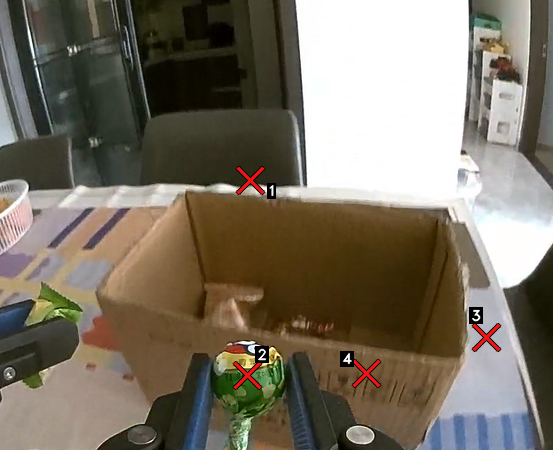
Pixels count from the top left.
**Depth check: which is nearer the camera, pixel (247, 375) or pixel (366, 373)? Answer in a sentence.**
Pixel (247, 375) is the nearer one.

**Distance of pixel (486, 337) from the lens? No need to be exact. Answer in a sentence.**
That's 344 millimeters.

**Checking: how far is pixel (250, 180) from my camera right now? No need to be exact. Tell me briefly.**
About 773 millimeters.

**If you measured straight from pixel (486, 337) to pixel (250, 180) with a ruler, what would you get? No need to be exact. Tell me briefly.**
551 millimeters

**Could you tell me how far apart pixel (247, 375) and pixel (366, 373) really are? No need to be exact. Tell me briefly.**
100 millimeters

